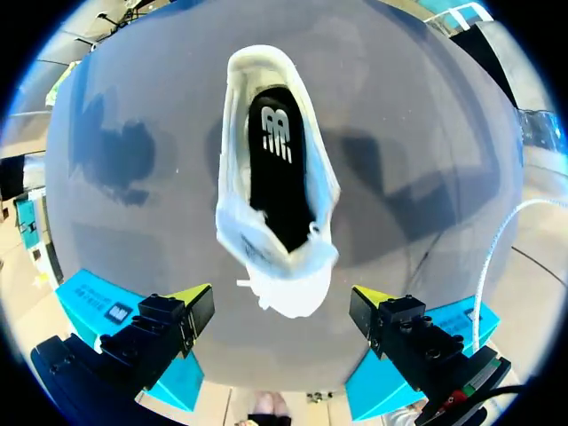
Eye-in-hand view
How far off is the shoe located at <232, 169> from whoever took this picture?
About 13.5 centimetres.
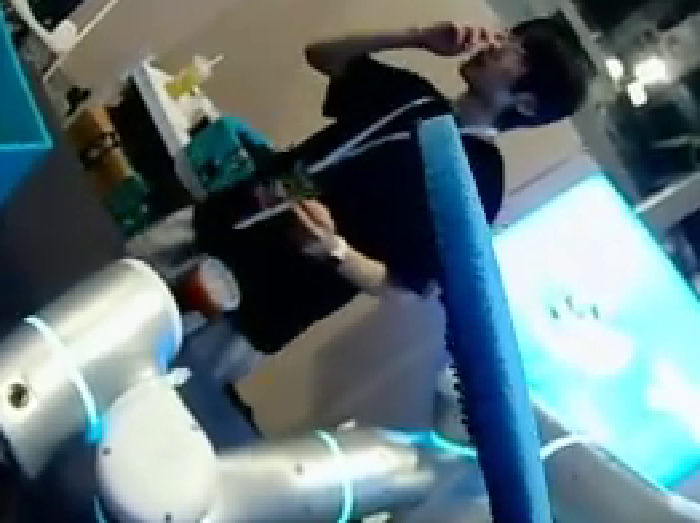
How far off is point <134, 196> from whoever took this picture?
About 173.8 centimetres.
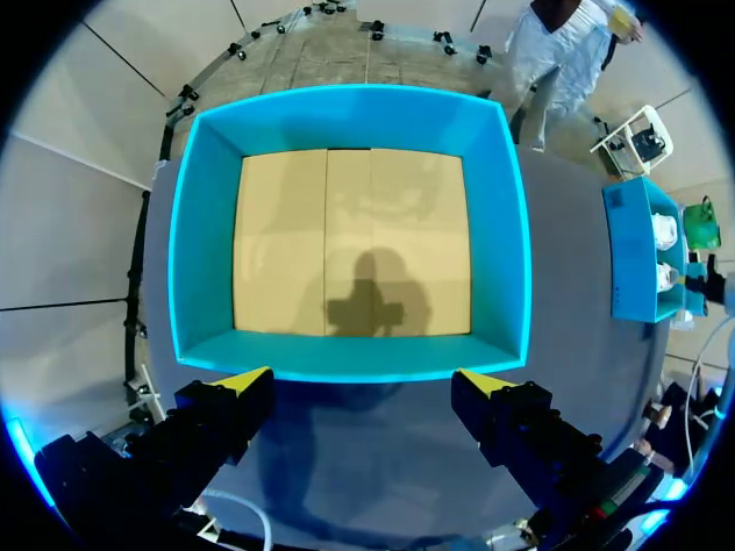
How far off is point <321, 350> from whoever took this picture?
About 27.4 centimetres.
